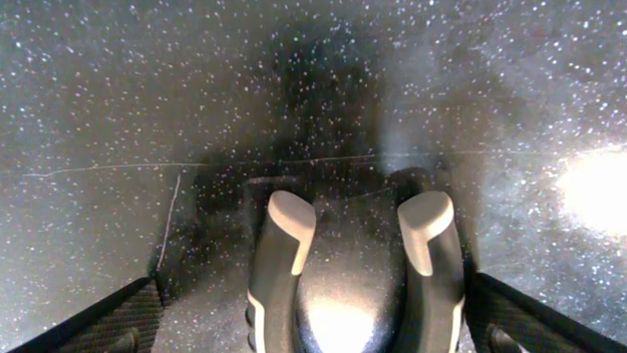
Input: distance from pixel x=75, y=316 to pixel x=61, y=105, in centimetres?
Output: Around 4.8 centimetres.
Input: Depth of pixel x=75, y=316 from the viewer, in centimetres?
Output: Estimated at 6.4 centimetres.
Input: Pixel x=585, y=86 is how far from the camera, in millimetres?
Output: About 79 millimetres from the camera.
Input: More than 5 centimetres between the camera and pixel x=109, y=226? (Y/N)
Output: Y
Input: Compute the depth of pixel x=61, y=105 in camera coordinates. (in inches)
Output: I'd say 3.0 inches.
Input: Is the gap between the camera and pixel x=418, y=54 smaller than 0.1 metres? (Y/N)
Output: Y
